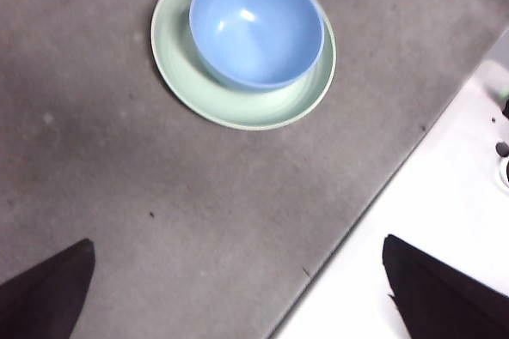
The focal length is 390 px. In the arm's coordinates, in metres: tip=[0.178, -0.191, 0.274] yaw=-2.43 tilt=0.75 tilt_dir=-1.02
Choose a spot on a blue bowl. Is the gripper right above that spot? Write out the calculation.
Blue bowl: at (255, 20)
Where the gripper would land: (202, 290)
Gap right in the picture: about 0.050 m
Gap up in the picture: about 0.288 m
Picture right, in the arm's axes = (cos(yaw), sin(yaw)) = (cos(-2.43), sin(-2.43)) = (-0.757, -0.653)
Picture up, in the arm's axes = (-sin(yaw), cos(yaw)) = (0.653, -0.757)
Move = gap right * picture right + gap up * picture up = 0.050 * (-0.757, -0.653) + 0.288 * (0.653, -0.757) = (0.150, -0.251) m
Goal = tip + move = (0.178, -0.191) + (0.150, -0.251) = (0.328, -0.442) m
Length of the move = sqrt(0.150^2 + (-0.251)^2) = 0.292 m
Lined up (within 0.02 m)? 0.292 >= 0.02, so no
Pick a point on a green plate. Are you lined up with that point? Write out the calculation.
Green plate: at (240, 110)
Where the gripper would land: (202, 290)
Gap right in the picture: about 0.034 m
Gap up in the picture: about 0.180 m
Picture right, in the arm's axes = (cos(yaw), sin(yaw)) = (cos(-2.43), sin(-2.43)) = (-0.757, -0.653)
Picture up, in the arm's axes = (-sin(yaw), cos(yaw)) = (0.653, -0.757)
Move = gap right * picture right + gap up * picture up = 0.034 * (-0.757, -0.653) + 0.180 * (0.653, -0.757) = (0.092, -0.158) m
Goal = tip + move = (0.178, -0.191) + (0.092, -0.158) = (0.270, -0.349) m
Length of the move = sqrt(0.092^2 + (-0.158)^2) = 0.183 m
Lined up (within 0.02 m)? 0.183 >= 0.02, so no
